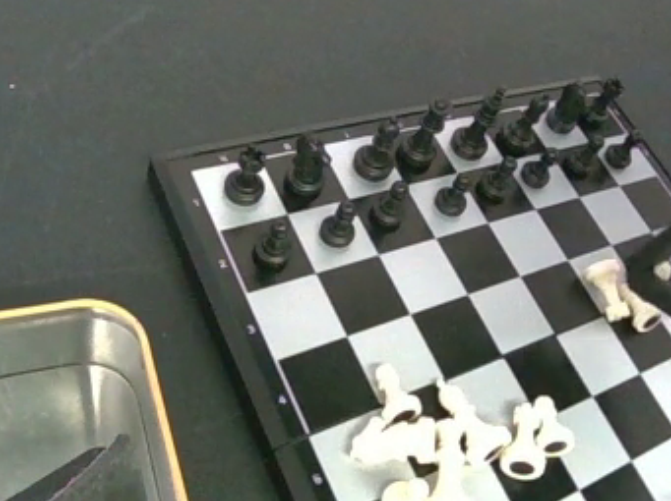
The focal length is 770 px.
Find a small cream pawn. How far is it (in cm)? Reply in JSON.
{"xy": [520, 458], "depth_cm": 29.9}
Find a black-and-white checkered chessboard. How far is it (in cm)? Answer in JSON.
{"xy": [473, 299], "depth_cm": 35.2}
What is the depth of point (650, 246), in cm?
31.2
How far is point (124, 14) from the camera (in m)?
0.399
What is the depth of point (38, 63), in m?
0.364
